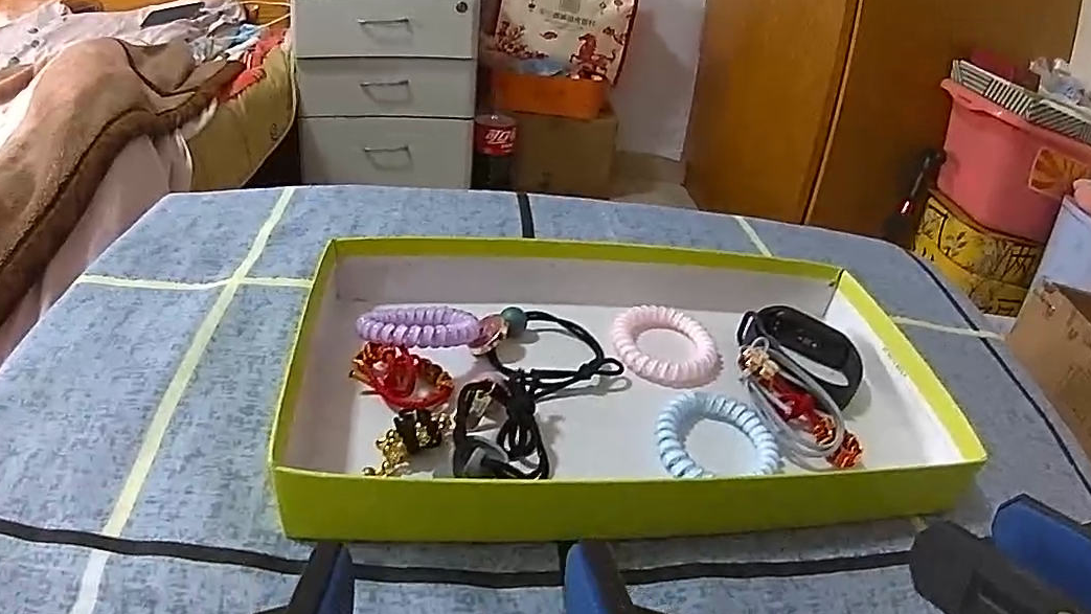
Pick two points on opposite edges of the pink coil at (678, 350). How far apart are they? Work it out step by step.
Real size ≈ 5.3 cm
Edges: (611, 328), (722, 365)
Size in pixels = √((722 - 611)² + (365 - 328)²) = 117 px
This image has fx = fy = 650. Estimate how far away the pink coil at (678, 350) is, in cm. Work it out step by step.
Depth = focal length × real size / size in pixels = 650 × 5.3 / 117 = 29.4 cm
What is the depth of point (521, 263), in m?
0.306
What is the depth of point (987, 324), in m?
0.337
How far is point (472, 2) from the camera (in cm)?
110.7
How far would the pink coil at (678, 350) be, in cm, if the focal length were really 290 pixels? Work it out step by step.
Depth = focal length × real size / size in pixels = 290 × 5.3 / 117 = 13.1 cm
